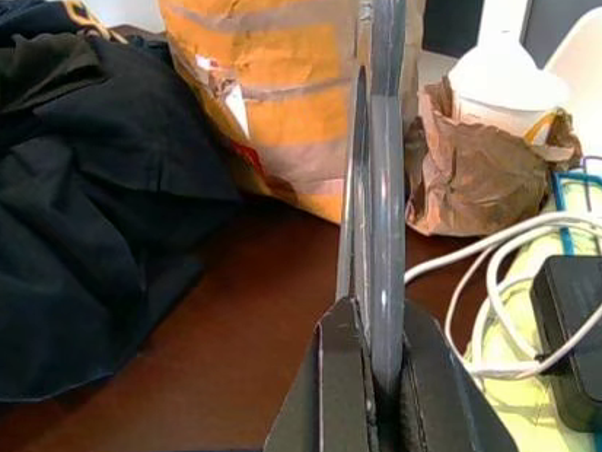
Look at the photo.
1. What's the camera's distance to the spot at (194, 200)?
438 mm.
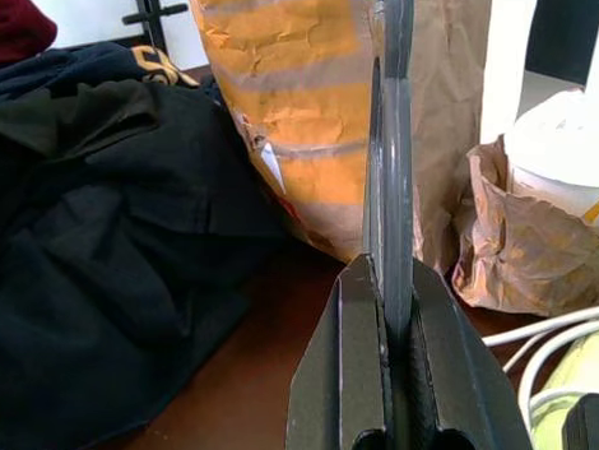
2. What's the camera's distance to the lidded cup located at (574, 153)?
308 mm.
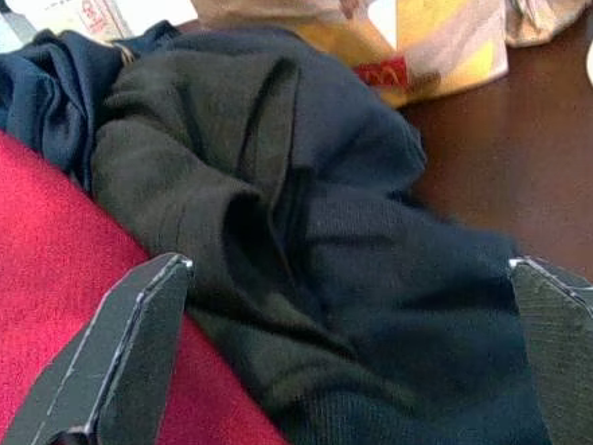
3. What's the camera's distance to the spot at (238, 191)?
167 mm.
